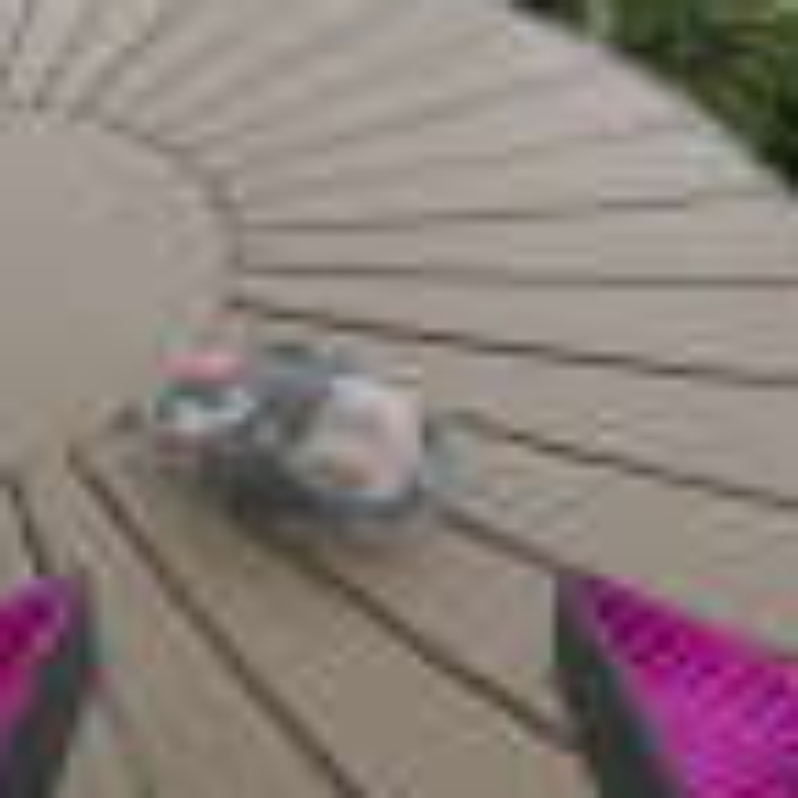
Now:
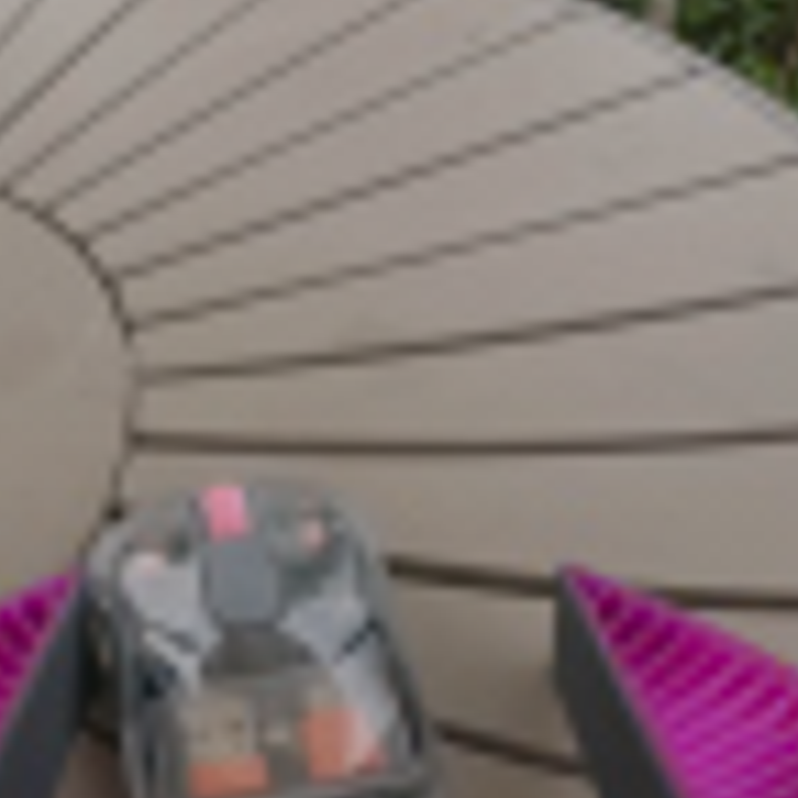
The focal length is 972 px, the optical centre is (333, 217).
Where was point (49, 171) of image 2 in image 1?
[153, 109]
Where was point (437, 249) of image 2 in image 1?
[428, 168]
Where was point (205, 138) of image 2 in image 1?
[260, 95]
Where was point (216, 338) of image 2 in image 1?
[287, 213]
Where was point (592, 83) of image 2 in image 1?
[534, 70]
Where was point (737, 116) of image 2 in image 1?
[638, 96]
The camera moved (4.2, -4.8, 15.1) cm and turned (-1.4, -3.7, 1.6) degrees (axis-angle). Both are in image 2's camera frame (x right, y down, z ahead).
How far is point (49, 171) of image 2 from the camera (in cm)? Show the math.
In image 1: (153, 109)
Lens distortion: too large to triangulate
Estimated depth: about 35.2 cm
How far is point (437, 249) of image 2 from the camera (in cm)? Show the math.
In image 1: (428, 168)
Lens distortion: small
Corrected for the turn = (428, 168) rotated by (1.4, 3.7, -1.6) degrees = (490, 140)
Parallax in y = 140 - 249 = -109 px
Pixels from centre = 140 - 217 = -77 px
Depth = (focal length * move down - pixels from centre * move ahead) / parallax = (972 * (-4.8) - (-77) * 15.1) / (-109) = (-4665.6 - (-1162.7)) / (-109) = -3502.9 / (-109) = 32.1 cm
